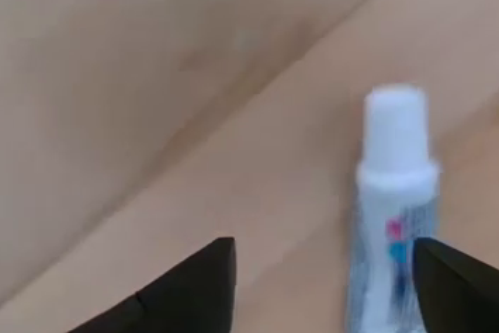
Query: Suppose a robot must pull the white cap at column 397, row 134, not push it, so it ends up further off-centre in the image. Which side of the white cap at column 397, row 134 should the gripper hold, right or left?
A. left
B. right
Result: B. right
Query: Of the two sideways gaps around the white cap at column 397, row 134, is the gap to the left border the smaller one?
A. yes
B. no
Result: B. no
